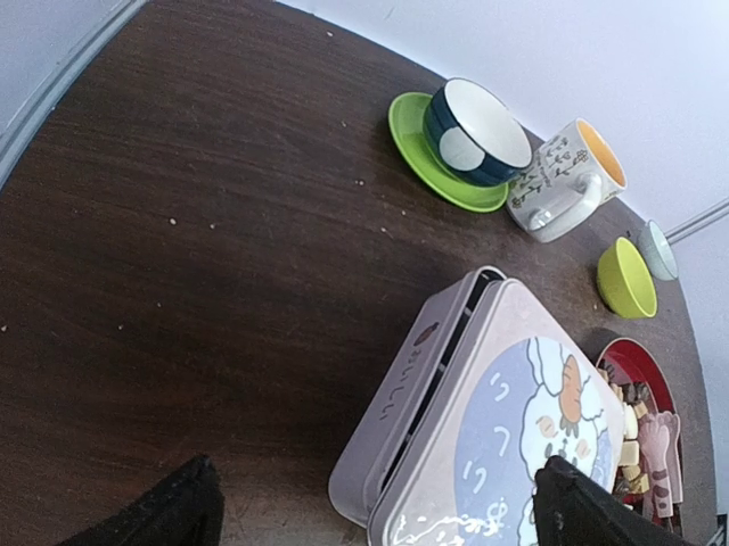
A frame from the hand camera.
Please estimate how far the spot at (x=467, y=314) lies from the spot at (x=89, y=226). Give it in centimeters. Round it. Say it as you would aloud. twenty-four centimetres
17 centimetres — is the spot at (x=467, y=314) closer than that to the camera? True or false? false
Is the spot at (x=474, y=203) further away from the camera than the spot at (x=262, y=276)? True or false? true
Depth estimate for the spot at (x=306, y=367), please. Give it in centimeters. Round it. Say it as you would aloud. twenty-two centimetres
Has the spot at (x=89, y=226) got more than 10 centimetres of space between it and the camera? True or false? true
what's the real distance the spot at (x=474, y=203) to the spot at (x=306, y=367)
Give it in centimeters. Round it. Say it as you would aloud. twenty-three centimetres
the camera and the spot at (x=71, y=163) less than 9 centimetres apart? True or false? false
